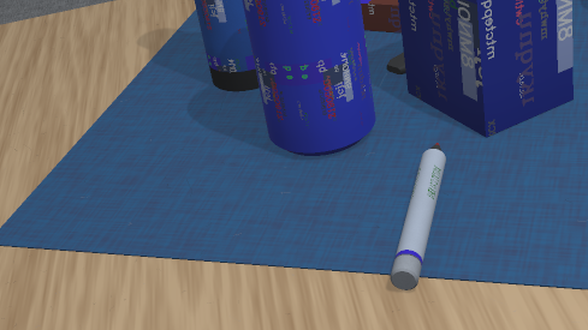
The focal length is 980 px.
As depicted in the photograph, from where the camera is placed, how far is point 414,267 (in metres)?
0.465

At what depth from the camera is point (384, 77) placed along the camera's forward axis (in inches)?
25.98

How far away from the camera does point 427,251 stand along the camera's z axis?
0.492 m

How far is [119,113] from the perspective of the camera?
26.71 inches

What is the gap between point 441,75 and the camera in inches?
23.21

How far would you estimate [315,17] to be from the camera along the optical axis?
1.755 ft

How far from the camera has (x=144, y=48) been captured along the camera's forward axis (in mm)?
772

